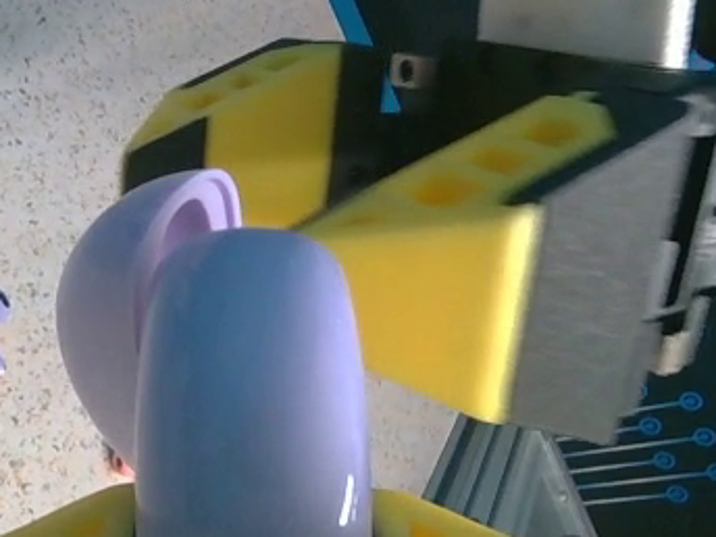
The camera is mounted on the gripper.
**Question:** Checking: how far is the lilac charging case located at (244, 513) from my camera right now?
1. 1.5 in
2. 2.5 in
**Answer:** 2. 2.5 in

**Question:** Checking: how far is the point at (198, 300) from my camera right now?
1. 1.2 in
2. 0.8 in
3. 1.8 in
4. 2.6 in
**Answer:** 4. 2.6 in

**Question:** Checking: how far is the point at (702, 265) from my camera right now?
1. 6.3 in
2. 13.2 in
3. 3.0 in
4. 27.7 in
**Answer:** 1. 6.3 in

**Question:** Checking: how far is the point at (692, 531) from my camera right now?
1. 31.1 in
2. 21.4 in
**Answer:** 1. 31.1 in

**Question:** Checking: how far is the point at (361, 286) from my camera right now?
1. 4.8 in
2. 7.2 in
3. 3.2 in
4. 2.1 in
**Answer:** 1. 4.8 in

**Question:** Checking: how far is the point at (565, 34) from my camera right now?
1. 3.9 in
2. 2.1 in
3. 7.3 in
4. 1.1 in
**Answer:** 3. 7.3 in

